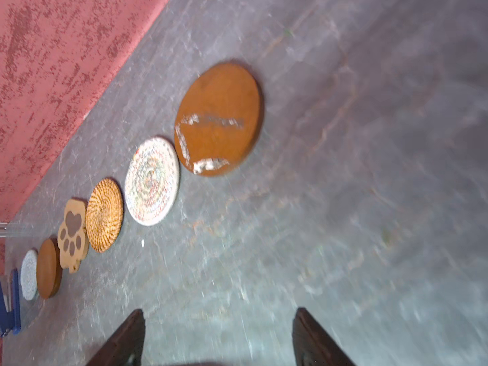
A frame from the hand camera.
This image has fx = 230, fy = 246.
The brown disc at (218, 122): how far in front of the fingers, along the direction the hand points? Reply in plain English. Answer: Along the gripper's pointing direction, the brown disc at (218, 122) lies ahead of the fingertips by 17.1 cm.
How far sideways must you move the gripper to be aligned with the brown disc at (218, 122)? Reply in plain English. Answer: Measured sideways from the fingers, the position of the brown disc at (218, 122) is 0.6 cm right.
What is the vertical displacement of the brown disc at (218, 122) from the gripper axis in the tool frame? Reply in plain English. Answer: According to the wrist camera, the brown disc at (218, 122) sits relative to the claw's center line at 4.6 cm up.
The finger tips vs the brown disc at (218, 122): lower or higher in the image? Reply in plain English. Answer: The finger tips are lower in the image.
